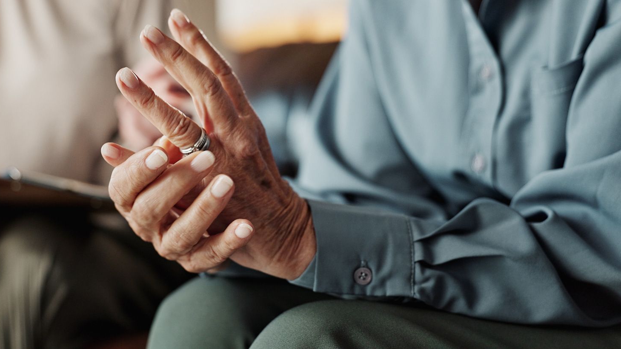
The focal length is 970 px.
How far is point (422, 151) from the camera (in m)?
0.790
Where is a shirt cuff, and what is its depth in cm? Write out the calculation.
Location: (359, 253)
Edge pixels: (318, 243), (413, 264)
Apparent size = √((413 − 318)² + (264 − 243)²) = 97 px
Actual size ≈ 6.7 cm
Distance from the camera = focal length × actual size ÷ apparent size = 970 × 6.7 ÷ 97 = 67.0 cm
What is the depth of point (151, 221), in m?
0.631
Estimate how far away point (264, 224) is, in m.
0.646
